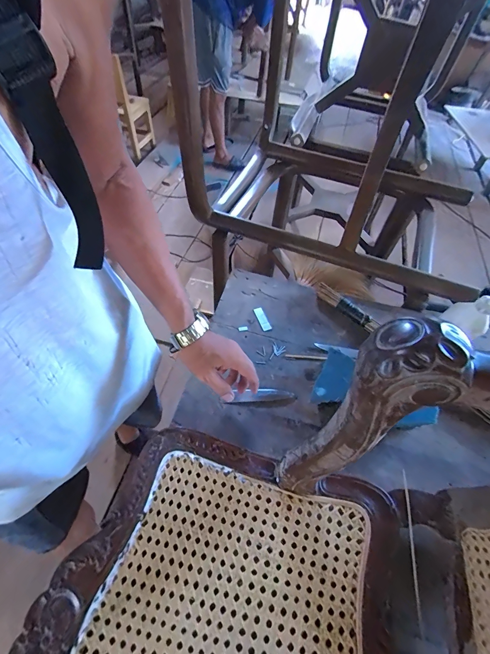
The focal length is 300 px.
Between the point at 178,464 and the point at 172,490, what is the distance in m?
0.036

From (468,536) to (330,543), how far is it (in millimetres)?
174

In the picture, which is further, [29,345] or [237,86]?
[237,86]

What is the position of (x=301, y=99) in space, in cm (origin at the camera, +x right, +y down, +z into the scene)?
(41.9, -169.2, 226.5)

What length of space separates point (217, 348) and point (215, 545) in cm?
26.4

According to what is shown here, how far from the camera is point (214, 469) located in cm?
45.7

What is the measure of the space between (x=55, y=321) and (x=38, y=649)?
1.252 ft

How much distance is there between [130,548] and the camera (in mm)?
401

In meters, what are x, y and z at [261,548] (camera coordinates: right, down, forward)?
(0.022, 0.295, 0.406)

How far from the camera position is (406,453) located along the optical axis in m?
0.520

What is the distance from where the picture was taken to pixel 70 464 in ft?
1.502

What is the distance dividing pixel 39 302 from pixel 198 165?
0.521 m

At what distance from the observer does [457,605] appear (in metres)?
0.380

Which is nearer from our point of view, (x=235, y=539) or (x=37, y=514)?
(x=235, y=539)

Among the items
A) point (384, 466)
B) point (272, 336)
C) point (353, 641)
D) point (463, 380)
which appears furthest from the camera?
point (272, 336)

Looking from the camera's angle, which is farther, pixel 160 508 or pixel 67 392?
pixel 160 508

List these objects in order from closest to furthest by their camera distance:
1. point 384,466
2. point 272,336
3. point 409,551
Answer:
point 409,551, point 384,466, point 272,336

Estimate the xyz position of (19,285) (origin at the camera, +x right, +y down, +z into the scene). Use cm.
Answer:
(-17.4, -3.2, 23.4)

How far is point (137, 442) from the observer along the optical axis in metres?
1.040

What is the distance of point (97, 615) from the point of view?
364 millimetres

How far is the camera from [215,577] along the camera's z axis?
15.23 inches

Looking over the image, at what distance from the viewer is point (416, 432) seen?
0.537 m

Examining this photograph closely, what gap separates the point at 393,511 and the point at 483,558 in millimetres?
101
